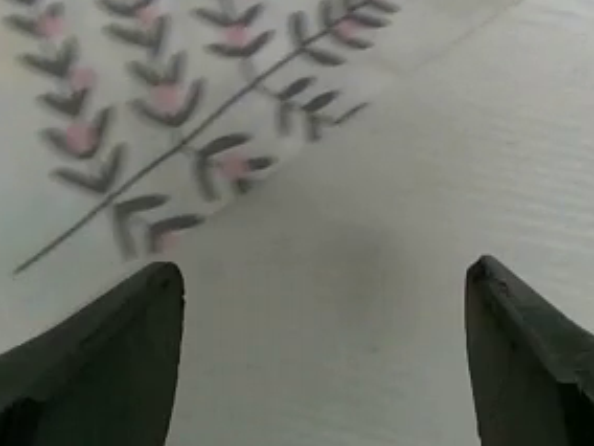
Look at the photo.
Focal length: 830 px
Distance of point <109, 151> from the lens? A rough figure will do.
20 centimeters
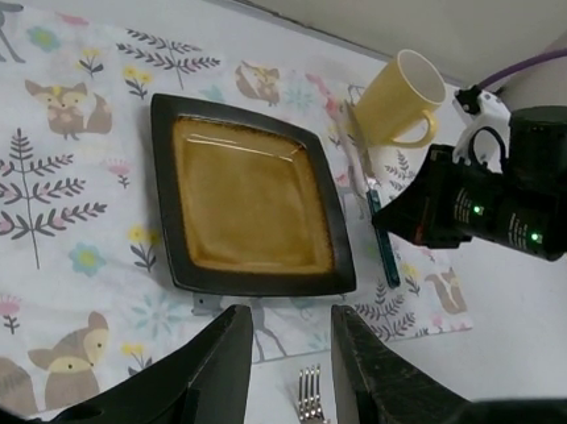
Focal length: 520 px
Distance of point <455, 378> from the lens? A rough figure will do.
55 centimeters
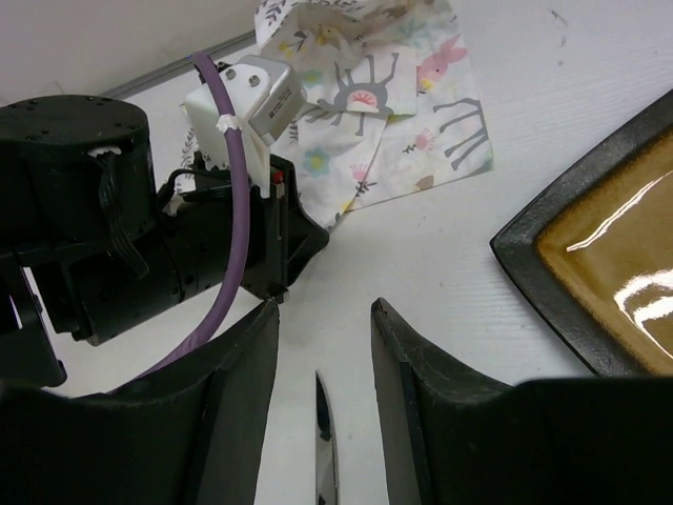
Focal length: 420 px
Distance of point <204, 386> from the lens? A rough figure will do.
8 centimeters
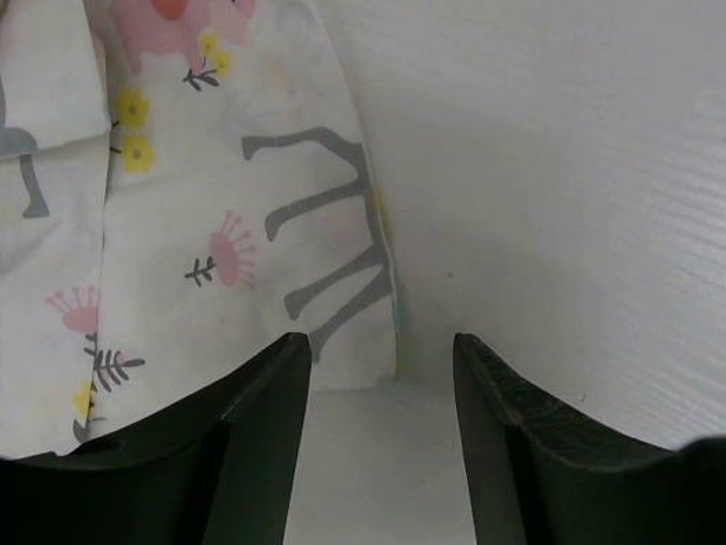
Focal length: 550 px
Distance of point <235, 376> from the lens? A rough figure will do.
11 centimeters
